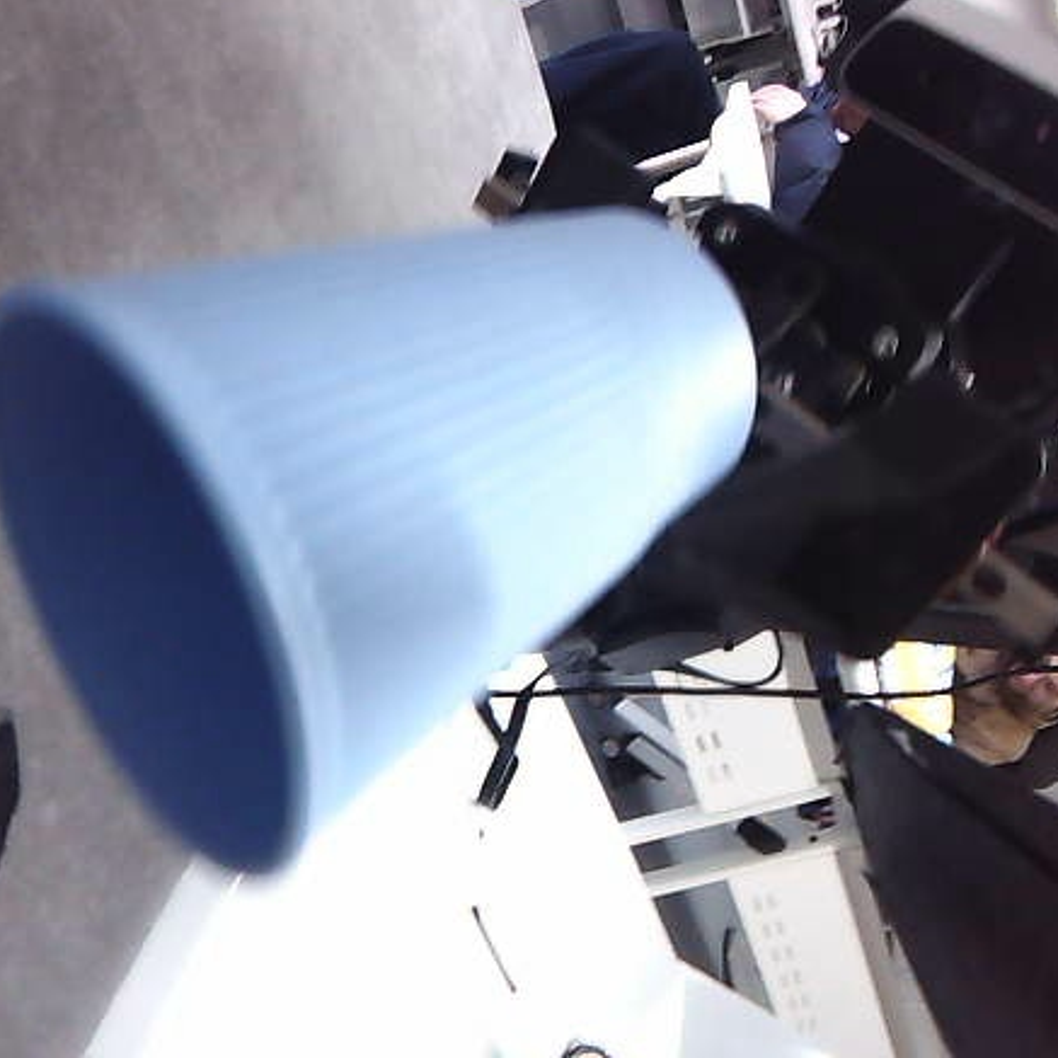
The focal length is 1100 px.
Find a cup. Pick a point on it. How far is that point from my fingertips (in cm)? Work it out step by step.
Where the fingertips would meet: pixel (441, 741), depth: about 12.3 cm
Cup: pixel (369, 504), depth: about 10.3 cm
Forward = object depth - fingertip depth = 10.3 - 12.3 = -2.0 cm
Right of the fingertips: about -0.7 cm
Down from the fingertips: about -2.7 cm
Distance = sqrt(forward^2 + right^2 + down^2) = sqrt((-2.0)^2 + (-0.7)^2 + (-2.7)^2) = 3.4 cm
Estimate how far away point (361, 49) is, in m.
0.548
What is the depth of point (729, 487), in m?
0.179
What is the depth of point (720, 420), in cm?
16.2
